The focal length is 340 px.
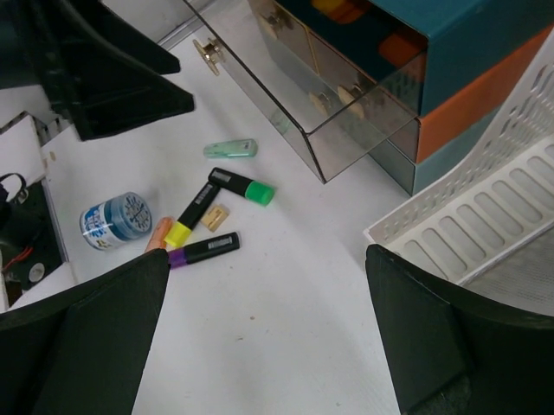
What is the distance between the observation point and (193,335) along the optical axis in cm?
41.7

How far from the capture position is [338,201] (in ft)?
1.41

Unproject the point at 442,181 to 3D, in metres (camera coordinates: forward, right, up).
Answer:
(0.325, 0.157, 0.027)

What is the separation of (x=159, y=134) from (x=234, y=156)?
163mm

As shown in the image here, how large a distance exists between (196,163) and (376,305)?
43.7cm

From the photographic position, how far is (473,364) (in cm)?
6.7

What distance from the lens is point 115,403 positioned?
0.328 ft

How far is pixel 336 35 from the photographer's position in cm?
32.5

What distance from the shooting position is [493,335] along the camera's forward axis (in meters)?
0.06

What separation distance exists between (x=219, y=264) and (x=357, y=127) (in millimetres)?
282

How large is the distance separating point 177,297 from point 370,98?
0.35 metres

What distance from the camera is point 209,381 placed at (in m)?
0.39

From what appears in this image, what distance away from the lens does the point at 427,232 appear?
379 mm

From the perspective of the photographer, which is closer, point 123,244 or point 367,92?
point 367,92

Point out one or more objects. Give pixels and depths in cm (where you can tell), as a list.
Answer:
- yellow marker [192,214]: 47.2 cm
- clear drawer [286,94]

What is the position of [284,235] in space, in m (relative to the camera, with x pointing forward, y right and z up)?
(0.433, 0.007, -0.032)

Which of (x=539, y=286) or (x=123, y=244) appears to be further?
(x=123, y=244)

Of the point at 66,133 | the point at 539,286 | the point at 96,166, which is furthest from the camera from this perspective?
the point at 66,133
